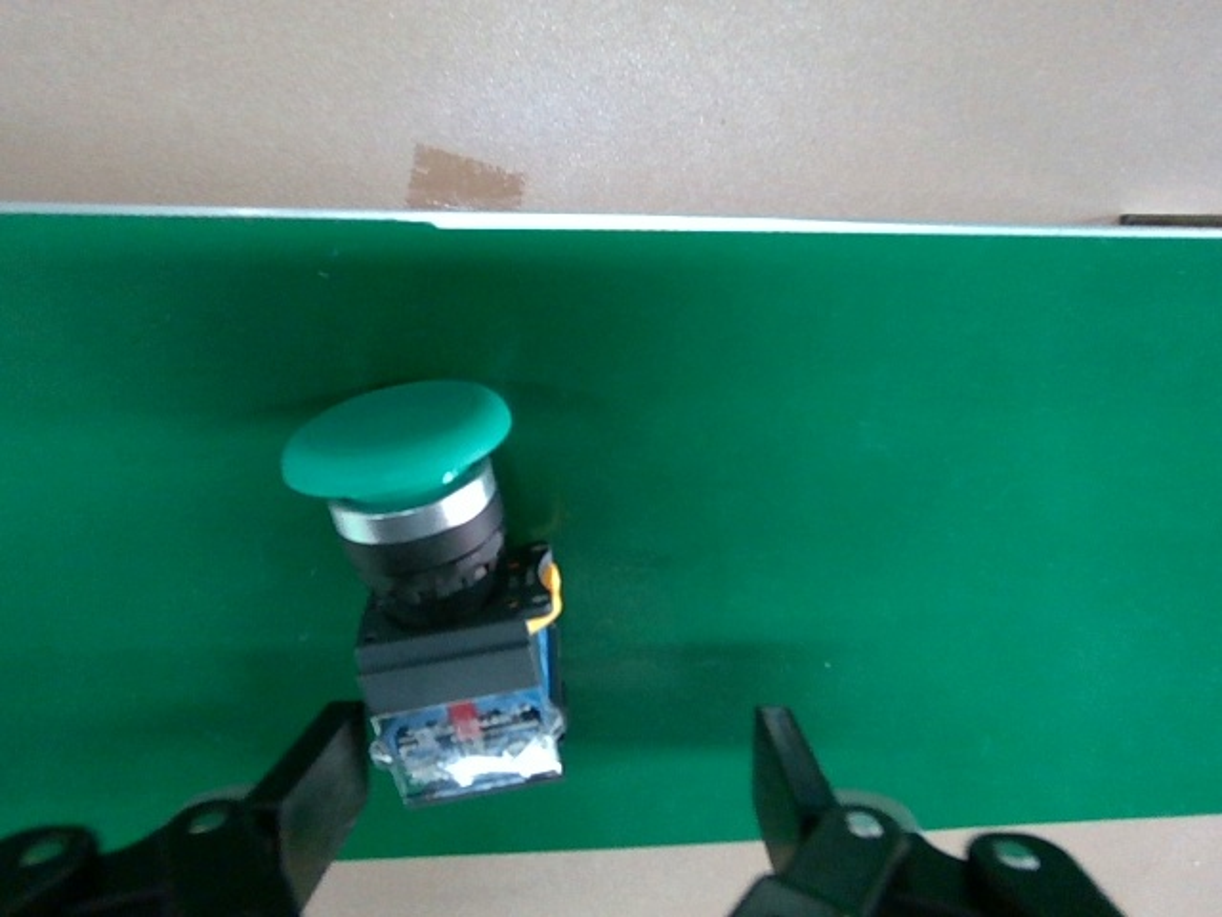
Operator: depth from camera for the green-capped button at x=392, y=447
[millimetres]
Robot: 126 millimetres
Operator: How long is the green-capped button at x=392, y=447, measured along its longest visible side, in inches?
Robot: 1.6 inches
